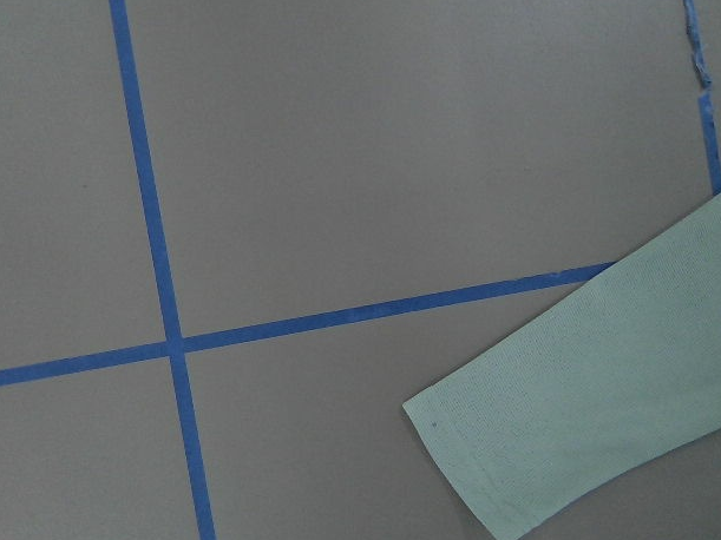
How far from the camera would you say the spot at (443, 239) is? Give it in inches. Leave out the unit.
Answer:
14.9
How far from the camera would you say the spot at (277, 420) is? Give it in inches. Leave out the unit.
Answer:
14.3
How far from the camera would you say the spot at (306, 131) is? Give it in inches. Leave out the unit.
Answer:
14.6
How far from the camera would you say the spot at (538, 11) is? Give it in inches. Leave out the unit.
Answer:
15.4
How far from the camera would you say the spot at (700, 355) is? Give it in inches. Leave out the unit.
Answer:
15.6
How far from the camera would you say the spot at (152, 236) is? Give it in inches. Leave out the unit.
Answer:
14.1
what is distance of the spot at (361, 287) to the camera
Give it in inches. Leave out the unit.
Answer:
14.6
Estimate the distance that separates the spot at (443, 239) and the spot at (306, 131). Give it in inches. Leave out the unit.
Answer:
4.7
